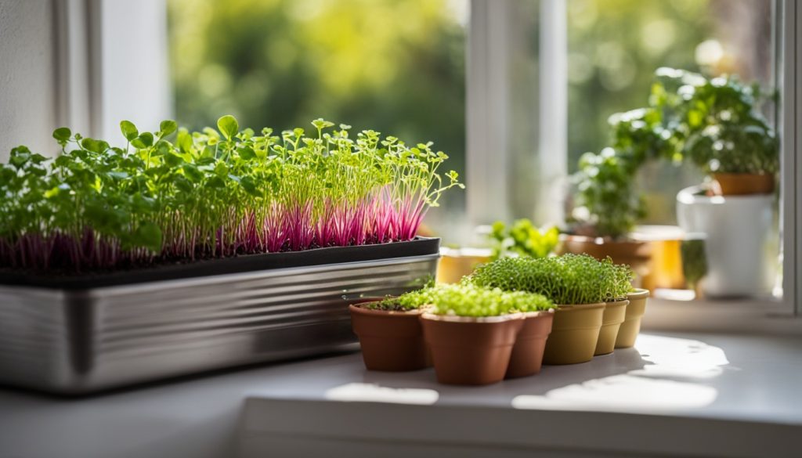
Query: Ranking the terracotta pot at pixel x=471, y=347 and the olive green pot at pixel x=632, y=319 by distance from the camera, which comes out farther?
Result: The olive green pot is farther.
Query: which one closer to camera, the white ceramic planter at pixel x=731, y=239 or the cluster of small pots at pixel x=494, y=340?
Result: The cluster of small pots is closest.
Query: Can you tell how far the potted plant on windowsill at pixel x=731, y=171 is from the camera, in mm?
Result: 1224 mm from the camera.
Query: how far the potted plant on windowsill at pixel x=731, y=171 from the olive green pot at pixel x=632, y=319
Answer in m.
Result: Roughly 0.220 m in a straight line.
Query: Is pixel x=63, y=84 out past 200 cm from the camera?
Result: no
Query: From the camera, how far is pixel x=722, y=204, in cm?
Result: Approximately 121.5 cm.
